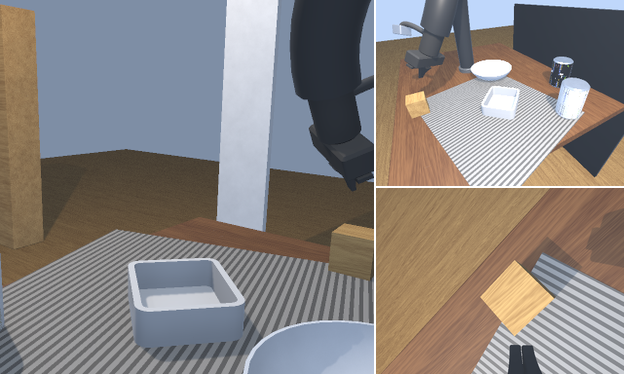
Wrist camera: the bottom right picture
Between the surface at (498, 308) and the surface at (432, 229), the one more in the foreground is the surface at (498, 308).
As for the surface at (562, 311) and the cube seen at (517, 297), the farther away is the surface at (562, 311).
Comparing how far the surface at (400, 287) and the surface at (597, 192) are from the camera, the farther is the surface at (400, 287).
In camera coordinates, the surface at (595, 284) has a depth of 21 cm.
